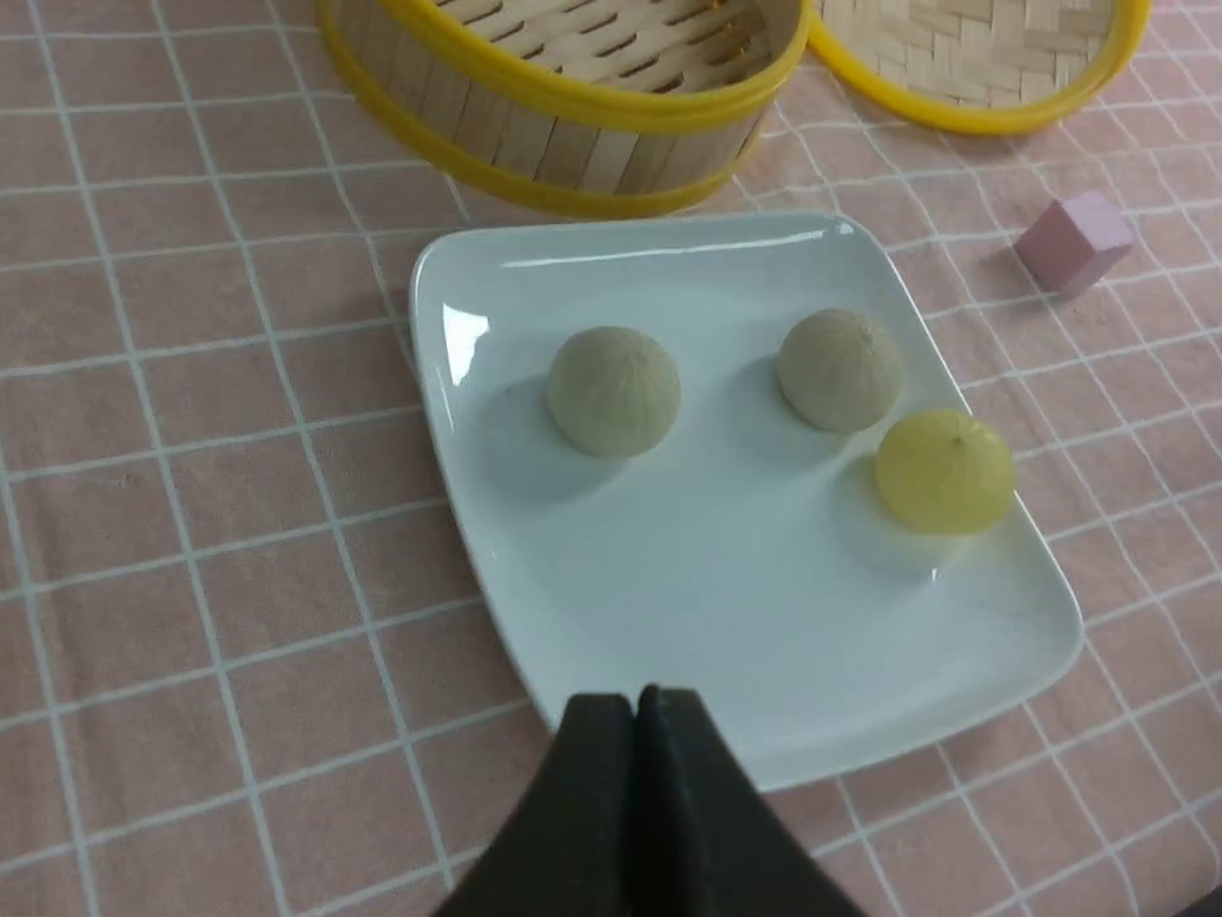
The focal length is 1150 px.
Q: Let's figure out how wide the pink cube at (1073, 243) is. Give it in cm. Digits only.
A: 5.2
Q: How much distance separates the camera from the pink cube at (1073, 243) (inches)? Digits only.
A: 22.9
